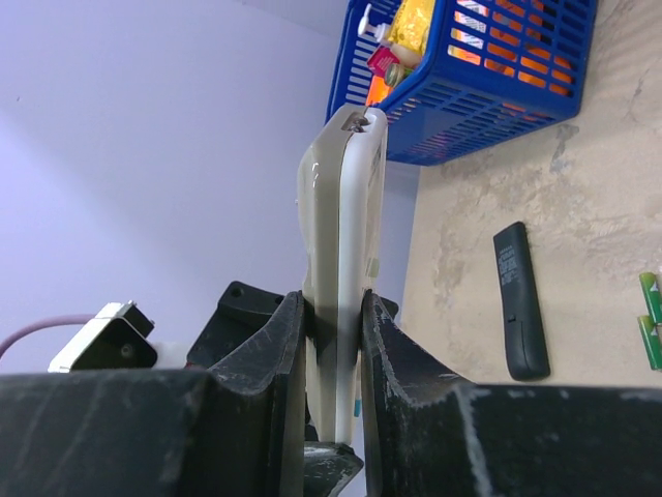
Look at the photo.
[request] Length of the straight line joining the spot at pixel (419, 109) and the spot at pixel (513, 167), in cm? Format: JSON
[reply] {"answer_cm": 16.3}
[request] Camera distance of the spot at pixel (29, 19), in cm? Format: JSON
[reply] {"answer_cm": 64.1}
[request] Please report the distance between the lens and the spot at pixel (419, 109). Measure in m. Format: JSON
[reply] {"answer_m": 0.462}
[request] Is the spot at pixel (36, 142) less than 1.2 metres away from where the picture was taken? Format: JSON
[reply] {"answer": true}
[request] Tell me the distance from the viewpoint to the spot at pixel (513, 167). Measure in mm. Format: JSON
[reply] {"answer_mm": 533}
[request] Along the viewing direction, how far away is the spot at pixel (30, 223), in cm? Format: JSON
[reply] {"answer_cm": 62.1}
